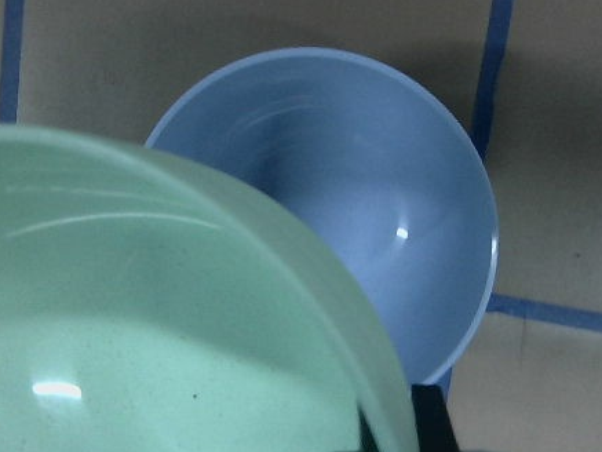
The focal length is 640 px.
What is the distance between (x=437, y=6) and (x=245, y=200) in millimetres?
174

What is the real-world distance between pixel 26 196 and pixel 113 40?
162 millimetres

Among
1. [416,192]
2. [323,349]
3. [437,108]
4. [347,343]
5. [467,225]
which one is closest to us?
[347,343]

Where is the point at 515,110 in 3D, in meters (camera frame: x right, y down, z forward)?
(0.103, -0.055, 0.298)

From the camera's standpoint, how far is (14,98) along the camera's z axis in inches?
13.06

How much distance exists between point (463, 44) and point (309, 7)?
0.08 m

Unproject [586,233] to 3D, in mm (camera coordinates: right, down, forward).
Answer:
(139, 4, 304)

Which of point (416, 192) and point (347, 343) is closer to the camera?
point (347, 343)

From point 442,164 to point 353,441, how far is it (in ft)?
0.41

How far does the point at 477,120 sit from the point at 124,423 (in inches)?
7.99

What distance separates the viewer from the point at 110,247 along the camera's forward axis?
19.7 cm

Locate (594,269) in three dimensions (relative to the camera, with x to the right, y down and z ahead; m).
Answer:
(0.144, 0.022, 0.307)

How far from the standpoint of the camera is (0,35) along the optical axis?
32.8cm

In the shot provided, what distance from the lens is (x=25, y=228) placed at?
189mm

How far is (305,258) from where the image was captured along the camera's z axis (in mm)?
168

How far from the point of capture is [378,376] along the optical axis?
0.454ft

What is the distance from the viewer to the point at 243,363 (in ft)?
0.66

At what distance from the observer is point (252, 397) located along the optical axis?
0.656 feet

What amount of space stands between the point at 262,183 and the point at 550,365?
0.560 feet

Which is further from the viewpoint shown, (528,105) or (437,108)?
(528,105)

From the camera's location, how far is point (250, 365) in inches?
7.87

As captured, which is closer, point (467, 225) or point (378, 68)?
point (378, 68)

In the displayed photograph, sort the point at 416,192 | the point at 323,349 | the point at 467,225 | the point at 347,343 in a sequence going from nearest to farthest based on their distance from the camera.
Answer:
the point at 347,343
the point at 323,349
the point at 467,225
the point at 416,192
